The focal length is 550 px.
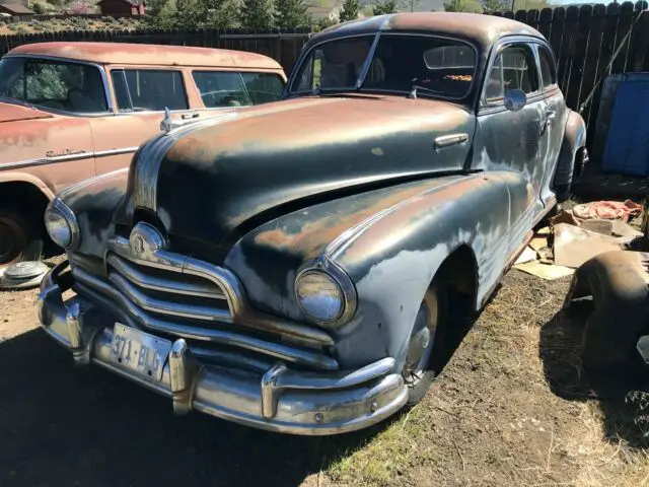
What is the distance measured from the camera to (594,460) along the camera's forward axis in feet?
8.02

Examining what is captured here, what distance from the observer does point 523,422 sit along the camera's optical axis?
266 centimetres

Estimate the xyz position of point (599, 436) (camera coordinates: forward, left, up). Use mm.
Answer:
(2570, -1283, -901)

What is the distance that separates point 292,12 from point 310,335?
2646 cm

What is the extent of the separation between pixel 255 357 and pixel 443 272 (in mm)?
1085

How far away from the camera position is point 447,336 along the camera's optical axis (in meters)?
3.38

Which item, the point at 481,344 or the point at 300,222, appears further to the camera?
the point at 481,344

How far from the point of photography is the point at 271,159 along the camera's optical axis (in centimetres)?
245

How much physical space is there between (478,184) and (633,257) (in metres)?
1.10

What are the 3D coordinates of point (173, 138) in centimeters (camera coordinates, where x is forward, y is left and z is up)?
(249, 68, 47)

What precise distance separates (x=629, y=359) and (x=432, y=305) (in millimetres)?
1068

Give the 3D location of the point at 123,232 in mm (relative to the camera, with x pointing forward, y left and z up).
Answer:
(2670, 975, 52)

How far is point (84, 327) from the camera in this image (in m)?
2.50

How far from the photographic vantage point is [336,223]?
2260mm

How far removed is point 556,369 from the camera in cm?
310

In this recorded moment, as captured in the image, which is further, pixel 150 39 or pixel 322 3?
pixel 322 3

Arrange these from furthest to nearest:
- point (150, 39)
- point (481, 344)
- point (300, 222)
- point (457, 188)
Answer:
point (150, 39) > point (481, 344) > point (457, 188) > point (300, 222)

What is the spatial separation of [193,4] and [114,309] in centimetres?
2722

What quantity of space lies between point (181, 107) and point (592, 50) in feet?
17.9

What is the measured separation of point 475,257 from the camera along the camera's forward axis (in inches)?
105

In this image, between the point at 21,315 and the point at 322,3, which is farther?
the point at 322,3

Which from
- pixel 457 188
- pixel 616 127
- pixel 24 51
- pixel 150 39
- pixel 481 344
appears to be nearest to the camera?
pixel 457 188

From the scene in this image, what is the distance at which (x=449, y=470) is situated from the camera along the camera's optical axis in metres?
2.38
